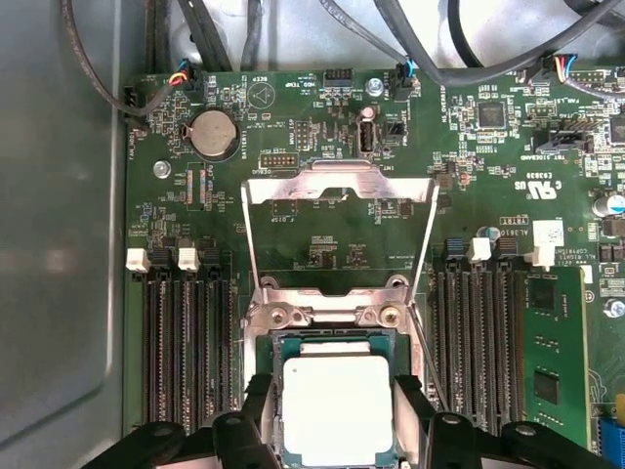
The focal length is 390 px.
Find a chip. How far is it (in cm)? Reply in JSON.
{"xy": [491, 112], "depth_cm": 17.1}
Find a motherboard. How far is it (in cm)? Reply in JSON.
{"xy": [521, 276], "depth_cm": 15.7}
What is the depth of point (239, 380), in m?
0.164
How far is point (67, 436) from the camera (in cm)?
13.2
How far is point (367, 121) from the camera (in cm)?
15.7
